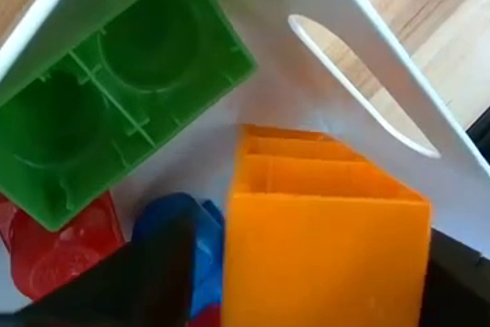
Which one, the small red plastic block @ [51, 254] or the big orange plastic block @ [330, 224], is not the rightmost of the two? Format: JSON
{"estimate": "the small red plastic block"}

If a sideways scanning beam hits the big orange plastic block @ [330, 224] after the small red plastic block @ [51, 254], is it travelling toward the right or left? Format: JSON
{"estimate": "right"}

